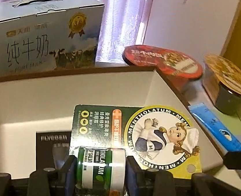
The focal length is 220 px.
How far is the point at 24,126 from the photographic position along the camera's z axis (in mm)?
398

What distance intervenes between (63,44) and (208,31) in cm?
57.8

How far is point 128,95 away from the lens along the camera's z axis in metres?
0.463

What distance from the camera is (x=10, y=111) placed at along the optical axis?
374 mm

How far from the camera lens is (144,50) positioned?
54.6 cm

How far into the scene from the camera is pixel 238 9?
58.3cm

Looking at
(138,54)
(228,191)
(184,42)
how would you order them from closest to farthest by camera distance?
(228,191), (138,54), (184,42)

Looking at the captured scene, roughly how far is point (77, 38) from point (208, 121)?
0.342 m

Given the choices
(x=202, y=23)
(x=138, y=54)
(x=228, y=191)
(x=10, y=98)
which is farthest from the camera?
(x=202, y=23)

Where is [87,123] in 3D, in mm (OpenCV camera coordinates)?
(-26, 20, 171)

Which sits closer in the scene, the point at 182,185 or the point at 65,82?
the point at 182,185

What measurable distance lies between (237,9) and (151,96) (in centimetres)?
44.1

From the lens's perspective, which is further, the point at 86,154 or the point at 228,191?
the point at 86,154

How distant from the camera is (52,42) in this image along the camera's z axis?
1.365 ft

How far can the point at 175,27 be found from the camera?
103.4 cm

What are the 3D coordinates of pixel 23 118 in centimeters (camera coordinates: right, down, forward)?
(-19.1, 3.9, 39.6)

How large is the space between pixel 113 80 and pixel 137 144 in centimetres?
27.1

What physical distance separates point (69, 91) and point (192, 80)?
0.946 feet

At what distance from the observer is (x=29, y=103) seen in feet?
1.244

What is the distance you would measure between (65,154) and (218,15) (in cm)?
69.7

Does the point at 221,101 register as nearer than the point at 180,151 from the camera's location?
No

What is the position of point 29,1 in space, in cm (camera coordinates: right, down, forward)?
(-18.9, -20.8, 39.9)

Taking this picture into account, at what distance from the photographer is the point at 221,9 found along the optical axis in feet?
2.186
